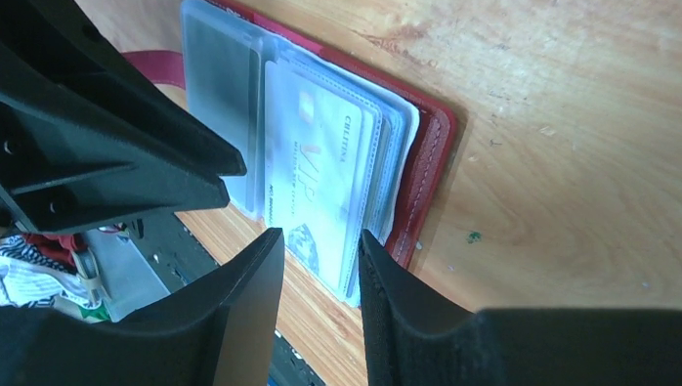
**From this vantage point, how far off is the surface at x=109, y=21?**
30 centimetres

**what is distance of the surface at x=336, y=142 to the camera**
15 centimetres

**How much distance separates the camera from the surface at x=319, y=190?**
17 centimetres

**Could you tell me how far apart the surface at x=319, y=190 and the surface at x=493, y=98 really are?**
8 centimetres

